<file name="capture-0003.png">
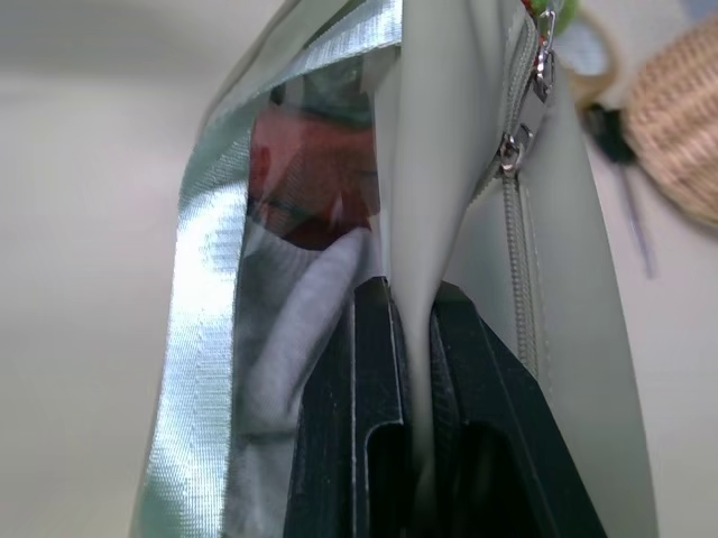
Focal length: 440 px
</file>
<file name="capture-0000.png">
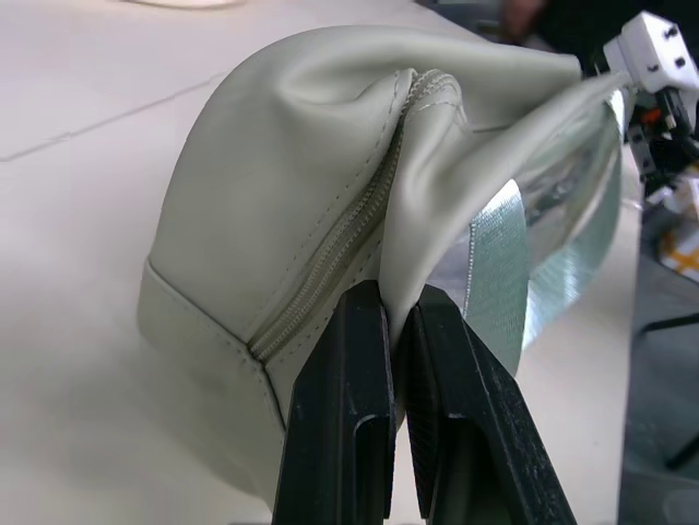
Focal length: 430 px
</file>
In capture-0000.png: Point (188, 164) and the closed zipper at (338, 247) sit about 45 mm from each other.
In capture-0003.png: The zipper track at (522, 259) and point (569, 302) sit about 14 mm from each other.
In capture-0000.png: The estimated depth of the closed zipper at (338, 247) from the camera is 98 mm.
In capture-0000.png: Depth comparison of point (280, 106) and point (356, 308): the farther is point (280, 106).
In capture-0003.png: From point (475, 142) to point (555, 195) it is 32 mm.
